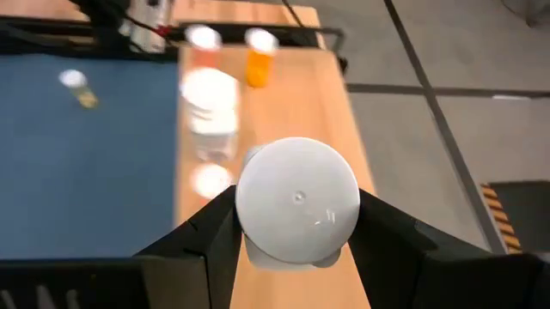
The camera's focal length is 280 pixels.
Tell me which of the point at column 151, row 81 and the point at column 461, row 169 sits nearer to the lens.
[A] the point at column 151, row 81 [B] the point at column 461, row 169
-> A
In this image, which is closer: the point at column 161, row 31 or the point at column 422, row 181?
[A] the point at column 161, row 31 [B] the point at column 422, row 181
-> A
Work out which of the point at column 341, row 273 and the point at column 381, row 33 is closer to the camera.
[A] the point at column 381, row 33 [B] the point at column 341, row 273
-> B
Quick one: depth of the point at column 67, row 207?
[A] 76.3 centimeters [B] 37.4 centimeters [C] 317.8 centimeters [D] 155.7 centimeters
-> B
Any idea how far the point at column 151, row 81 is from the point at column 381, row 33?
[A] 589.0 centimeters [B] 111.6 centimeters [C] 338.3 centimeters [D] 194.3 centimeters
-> D
